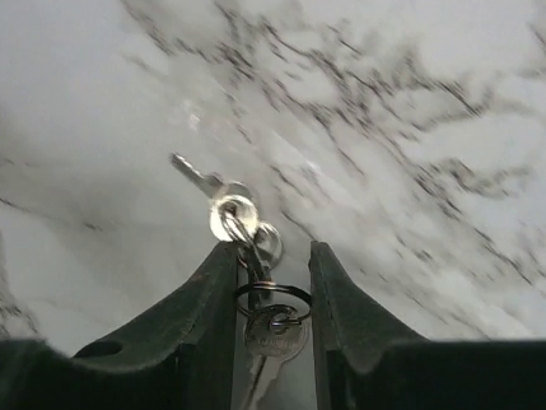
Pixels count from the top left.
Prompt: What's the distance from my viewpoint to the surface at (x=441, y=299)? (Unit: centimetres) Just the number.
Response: 15.0

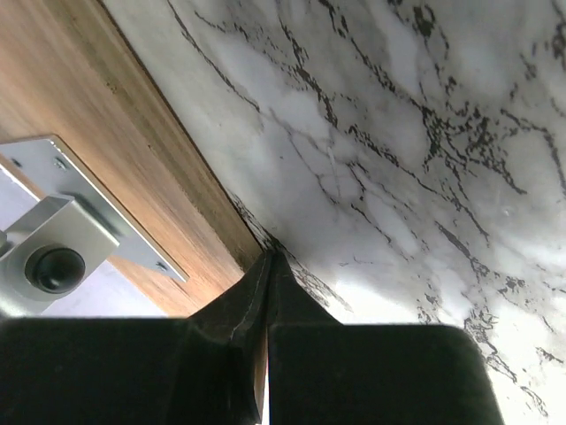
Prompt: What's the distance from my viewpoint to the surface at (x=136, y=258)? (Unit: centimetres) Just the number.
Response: 22.1

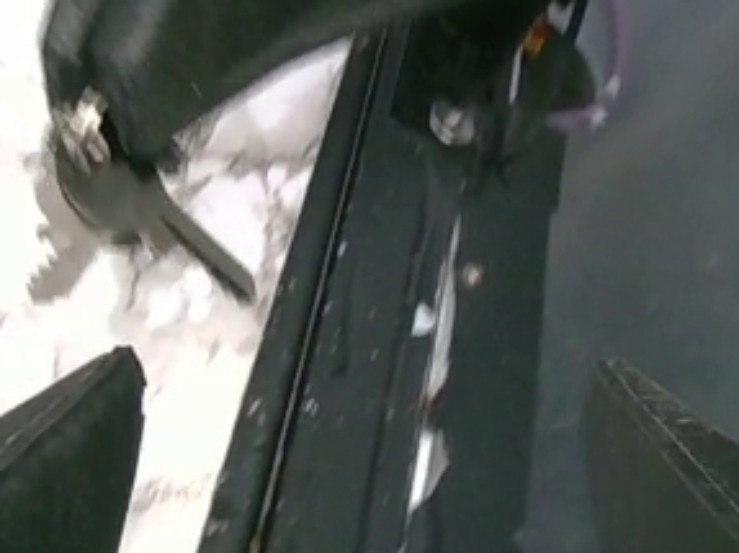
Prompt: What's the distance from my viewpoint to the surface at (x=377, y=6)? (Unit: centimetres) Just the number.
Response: 13.8

